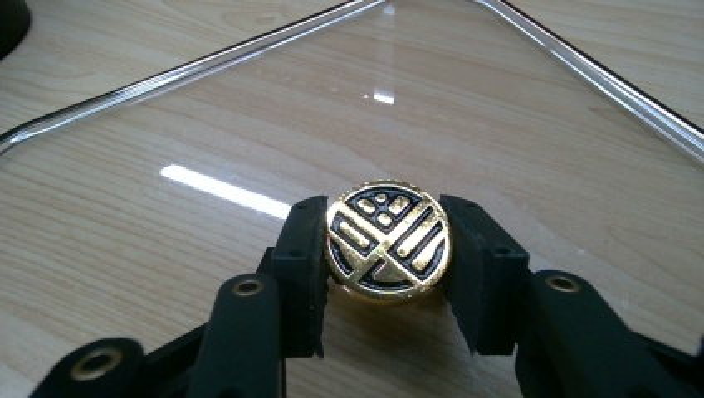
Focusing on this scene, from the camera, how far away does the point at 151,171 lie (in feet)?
0.449

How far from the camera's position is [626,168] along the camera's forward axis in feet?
0.439

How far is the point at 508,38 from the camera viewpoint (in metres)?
0.173

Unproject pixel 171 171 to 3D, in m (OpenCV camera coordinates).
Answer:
(-0.068, -0.010, 0.137)

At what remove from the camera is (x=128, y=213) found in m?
0.128

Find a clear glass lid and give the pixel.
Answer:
[515, 125]

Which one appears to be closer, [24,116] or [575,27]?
[24,116]

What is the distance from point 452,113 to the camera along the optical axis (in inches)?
5.88

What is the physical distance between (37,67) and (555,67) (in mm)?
241

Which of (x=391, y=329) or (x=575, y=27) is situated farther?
(x=575, y=27)

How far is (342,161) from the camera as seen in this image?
0.453ft

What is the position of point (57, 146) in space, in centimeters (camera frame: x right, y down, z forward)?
(-11.8, -2.1, 14.4)

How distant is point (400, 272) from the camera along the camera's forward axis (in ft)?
0.243

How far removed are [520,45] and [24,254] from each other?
0.217m

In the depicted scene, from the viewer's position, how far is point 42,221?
12.7 centimetres

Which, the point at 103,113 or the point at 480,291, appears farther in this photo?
the point at 103,113

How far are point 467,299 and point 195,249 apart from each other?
0.290 ft

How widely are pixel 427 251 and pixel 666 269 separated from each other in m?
0.093
